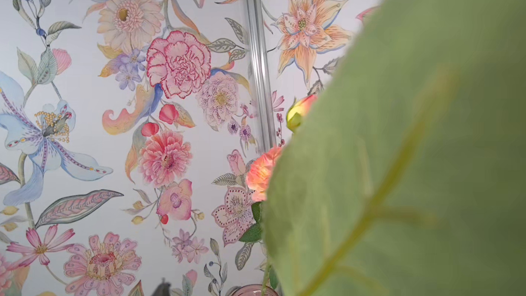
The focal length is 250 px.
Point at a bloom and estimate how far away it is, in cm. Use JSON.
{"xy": [99, 263], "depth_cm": 54.7}
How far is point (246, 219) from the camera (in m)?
0.694
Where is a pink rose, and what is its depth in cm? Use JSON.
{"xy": [179, 57], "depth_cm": 59.0}
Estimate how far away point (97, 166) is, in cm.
53.1
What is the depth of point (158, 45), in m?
0.568
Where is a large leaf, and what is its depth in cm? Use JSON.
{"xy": [72, 208], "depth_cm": 51.7}
